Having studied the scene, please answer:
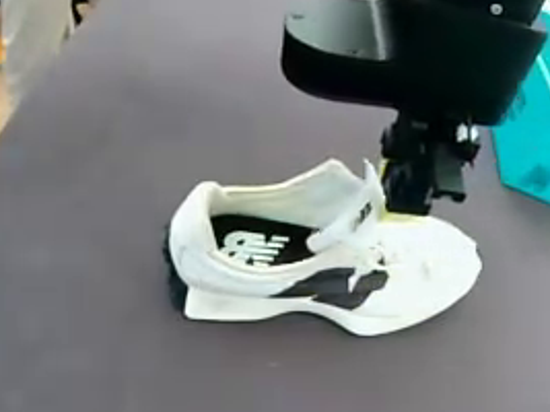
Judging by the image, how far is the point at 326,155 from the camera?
49.9cm

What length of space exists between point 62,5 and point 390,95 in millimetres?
1070

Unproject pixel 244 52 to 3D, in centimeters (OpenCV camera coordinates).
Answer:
(-4.6, -22.2, 59.5)

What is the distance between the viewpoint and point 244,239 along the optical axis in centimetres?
37.0

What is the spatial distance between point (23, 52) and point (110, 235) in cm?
85.9

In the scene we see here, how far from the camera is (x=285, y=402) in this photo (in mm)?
336

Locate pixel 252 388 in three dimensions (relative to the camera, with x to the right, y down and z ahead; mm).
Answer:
(-21, 151, 340)

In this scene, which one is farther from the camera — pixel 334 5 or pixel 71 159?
pixel 71 159

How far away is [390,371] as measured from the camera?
1.193 ft

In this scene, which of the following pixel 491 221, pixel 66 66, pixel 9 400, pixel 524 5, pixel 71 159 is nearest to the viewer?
pixel 524 5

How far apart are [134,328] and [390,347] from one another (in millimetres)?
235

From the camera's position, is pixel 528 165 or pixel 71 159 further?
pixel 528 165

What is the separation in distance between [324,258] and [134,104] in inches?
13.06

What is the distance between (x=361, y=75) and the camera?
0.621 feet

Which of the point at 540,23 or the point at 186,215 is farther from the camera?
the point at 186,215

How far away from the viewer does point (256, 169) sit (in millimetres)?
472

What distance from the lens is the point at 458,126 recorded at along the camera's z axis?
201mm

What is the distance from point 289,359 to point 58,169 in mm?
323

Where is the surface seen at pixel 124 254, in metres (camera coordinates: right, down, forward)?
(-0.143, 0.040, 0.396)

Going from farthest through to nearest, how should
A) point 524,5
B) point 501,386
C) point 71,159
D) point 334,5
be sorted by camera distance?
1. point 71,159
2. point 501,386
3. point 334,5
4. point 524,5

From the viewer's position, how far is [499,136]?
1.843 ft

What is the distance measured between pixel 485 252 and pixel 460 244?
102 mm

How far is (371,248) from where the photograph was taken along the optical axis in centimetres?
33.3
